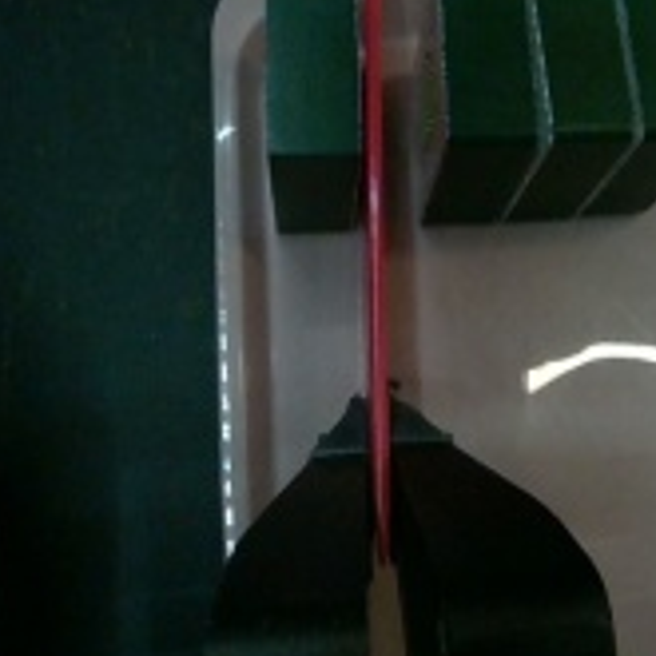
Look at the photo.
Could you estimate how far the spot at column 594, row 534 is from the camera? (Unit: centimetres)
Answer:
about 15.2cm
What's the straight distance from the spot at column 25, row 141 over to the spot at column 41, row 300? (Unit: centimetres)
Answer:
about 3.3cm
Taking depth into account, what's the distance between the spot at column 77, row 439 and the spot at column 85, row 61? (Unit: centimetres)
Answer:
about 7.7cm
